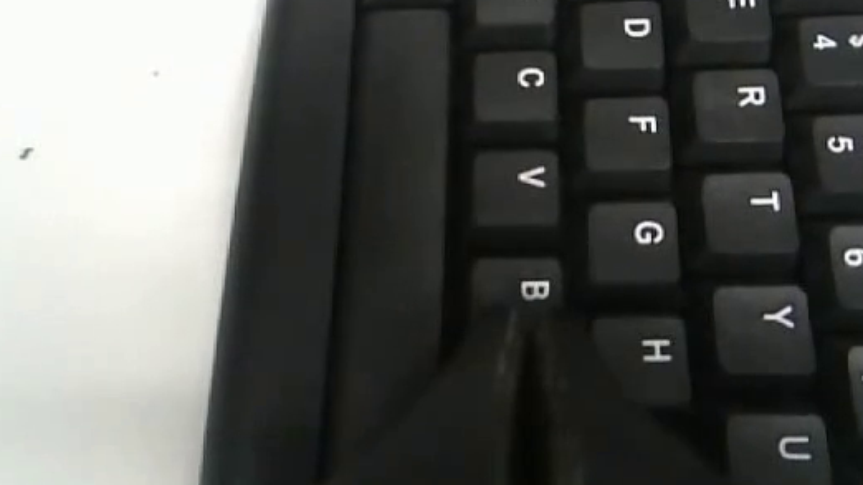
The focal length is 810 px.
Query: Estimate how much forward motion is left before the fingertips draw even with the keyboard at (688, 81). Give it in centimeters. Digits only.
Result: 3.8
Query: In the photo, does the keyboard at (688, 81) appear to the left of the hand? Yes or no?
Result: no
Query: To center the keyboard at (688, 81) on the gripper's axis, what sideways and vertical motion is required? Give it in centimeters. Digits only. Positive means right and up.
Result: 2.9, 4.0
